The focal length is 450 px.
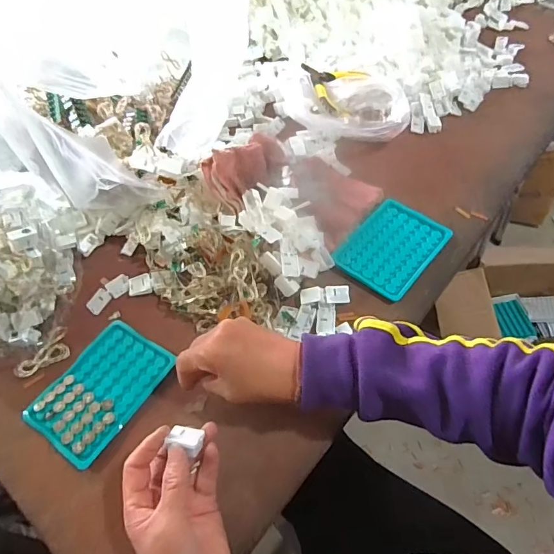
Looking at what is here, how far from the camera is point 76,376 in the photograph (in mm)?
471

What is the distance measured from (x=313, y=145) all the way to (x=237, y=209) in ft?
0.723

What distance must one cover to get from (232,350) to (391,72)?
0.574 m

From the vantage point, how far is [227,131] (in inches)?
27.88

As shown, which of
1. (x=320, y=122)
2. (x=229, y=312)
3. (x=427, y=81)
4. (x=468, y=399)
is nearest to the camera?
(x=468, y=399)

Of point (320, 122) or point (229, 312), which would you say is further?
point (320, 122)

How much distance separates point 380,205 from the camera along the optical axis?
57.5cm

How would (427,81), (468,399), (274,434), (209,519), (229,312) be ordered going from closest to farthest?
(468,399), (209,519), (274,434), (229,312), (427,81)

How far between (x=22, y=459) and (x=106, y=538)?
120mm

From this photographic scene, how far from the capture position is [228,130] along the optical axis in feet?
2.329

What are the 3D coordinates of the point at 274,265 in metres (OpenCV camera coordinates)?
(-0.003, -0.013, 0.497)

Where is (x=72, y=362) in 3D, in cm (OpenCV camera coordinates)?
(-22.2, 9.2, 49.1)

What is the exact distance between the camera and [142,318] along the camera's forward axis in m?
0.521

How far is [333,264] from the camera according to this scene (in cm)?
52.3

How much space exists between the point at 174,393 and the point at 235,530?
141 millimetres

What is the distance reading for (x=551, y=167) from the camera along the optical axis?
4.137ft

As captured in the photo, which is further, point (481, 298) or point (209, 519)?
point (481, 298)

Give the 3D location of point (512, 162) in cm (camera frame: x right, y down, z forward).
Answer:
(33.6, -16.3, 62.6)

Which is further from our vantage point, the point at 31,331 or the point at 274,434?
the point at 31,331

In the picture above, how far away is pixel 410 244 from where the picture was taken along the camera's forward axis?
0.541 metres

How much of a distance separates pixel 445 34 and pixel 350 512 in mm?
836

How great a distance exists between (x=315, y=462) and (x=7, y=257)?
384mm

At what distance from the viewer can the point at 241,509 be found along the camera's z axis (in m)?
0.384
